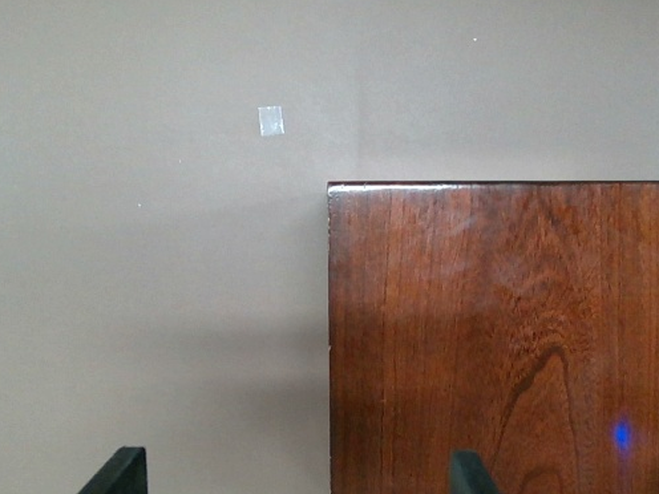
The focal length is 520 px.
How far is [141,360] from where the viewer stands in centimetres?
56.3

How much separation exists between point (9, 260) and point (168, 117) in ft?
0.763

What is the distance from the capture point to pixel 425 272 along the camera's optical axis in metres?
0.348

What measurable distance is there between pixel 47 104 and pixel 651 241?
571 millimetres

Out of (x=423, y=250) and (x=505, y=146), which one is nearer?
(x=423, y=250)

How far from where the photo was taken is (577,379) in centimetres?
35.3

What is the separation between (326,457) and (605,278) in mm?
366

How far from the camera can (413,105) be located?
54.7 cm

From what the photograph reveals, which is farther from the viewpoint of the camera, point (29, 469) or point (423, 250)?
point (29, 469)

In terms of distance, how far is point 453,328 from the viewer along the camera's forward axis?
13.80 inches

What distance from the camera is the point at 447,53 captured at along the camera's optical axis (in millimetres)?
544

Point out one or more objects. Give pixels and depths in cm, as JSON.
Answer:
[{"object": "box", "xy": [501, 369], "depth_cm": 35.3}]

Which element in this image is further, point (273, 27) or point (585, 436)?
point (273, 27)

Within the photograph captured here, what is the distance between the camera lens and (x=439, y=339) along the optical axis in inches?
13.81

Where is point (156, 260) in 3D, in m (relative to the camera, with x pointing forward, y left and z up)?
(0.556, 0.187, -0.015)

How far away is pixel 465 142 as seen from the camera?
0.550m

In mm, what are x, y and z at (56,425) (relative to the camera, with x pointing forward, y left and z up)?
(568, 306, -201)

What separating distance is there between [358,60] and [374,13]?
0.050 metres
